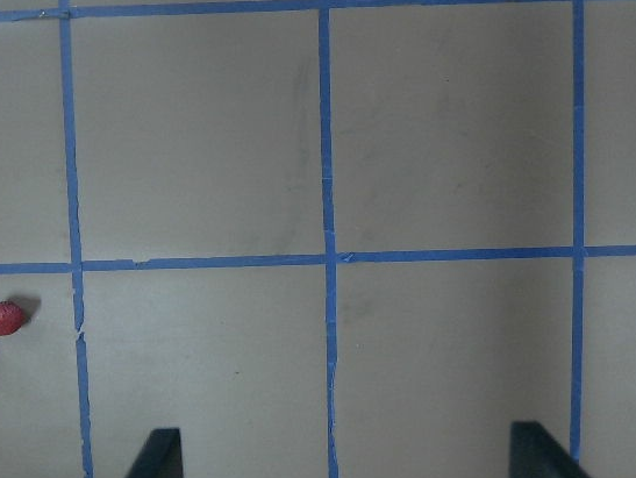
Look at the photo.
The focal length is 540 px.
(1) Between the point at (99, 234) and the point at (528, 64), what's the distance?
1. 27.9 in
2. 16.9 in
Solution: 2
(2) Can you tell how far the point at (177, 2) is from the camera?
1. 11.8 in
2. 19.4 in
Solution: 2
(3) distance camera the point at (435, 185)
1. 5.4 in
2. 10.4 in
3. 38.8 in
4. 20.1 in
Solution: 4
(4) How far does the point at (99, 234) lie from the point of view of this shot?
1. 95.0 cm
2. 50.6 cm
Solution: 2
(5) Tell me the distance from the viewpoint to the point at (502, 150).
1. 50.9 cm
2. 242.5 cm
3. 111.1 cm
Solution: 1
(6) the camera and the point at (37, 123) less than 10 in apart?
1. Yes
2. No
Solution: 2
